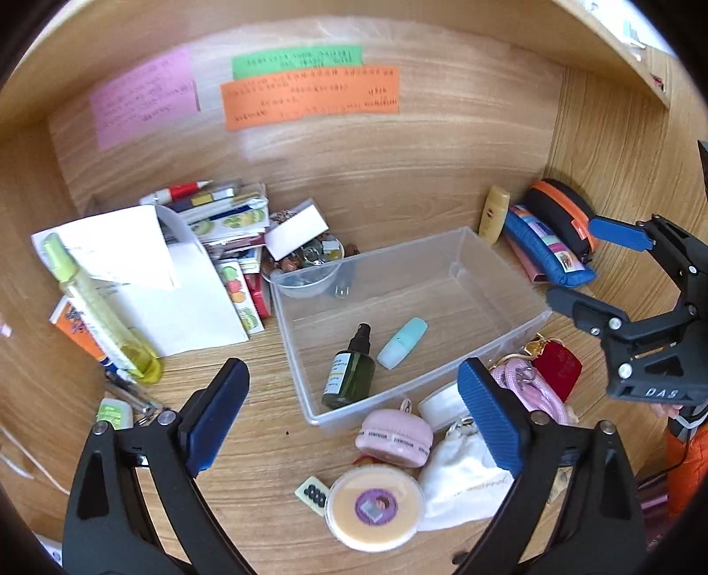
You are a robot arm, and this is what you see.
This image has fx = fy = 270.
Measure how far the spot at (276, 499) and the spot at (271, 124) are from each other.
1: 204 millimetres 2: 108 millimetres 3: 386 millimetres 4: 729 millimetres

3

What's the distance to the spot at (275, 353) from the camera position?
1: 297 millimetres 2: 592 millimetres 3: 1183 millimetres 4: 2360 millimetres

1

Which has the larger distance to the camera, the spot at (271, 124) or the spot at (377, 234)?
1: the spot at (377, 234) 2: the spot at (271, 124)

1

